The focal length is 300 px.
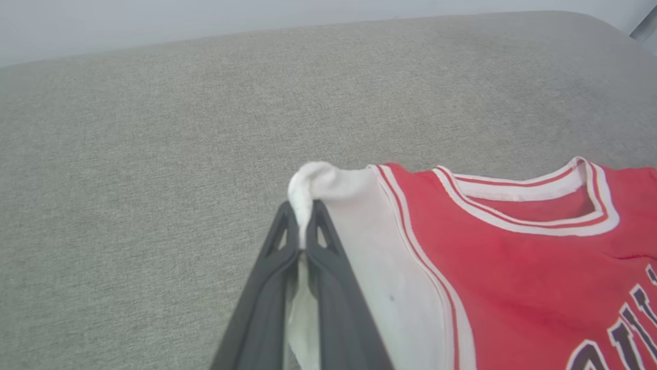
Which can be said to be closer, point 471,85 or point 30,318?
point 30,318

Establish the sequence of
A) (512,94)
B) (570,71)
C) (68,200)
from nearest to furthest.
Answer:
(68,200)
(512,94)
(570,71)

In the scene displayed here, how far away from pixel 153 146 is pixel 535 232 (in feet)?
1.019

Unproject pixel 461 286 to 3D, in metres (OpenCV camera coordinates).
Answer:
(0.083, 0.063, 0.187)

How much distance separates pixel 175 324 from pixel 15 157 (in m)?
0.214

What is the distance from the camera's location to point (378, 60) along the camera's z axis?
0.349 meters

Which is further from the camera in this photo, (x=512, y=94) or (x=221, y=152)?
(x=512, y=94)

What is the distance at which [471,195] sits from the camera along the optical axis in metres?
0.247

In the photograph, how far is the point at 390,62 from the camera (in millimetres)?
349

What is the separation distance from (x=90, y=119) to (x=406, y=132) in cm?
29.6

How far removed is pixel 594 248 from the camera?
20.6cm

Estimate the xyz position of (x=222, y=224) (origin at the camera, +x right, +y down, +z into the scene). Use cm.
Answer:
(-7.8, 2.9, 21.7)

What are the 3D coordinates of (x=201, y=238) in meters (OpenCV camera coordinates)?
(-0.091, 0.038, 0.210)

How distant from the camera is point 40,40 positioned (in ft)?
1.456

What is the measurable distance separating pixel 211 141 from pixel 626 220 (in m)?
0.340

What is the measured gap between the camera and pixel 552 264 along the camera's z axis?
7.74 inches

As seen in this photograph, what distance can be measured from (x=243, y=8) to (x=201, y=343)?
0.530 m

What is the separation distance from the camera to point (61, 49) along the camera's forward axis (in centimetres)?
46.5

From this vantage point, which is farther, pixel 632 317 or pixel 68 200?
pixel 68 200

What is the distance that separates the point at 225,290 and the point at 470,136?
0.252m

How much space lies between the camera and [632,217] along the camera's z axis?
0.760 ft

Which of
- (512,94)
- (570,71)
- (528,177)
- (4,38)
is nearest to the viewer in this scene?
(528,177)

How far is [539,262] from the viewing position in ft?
0.650
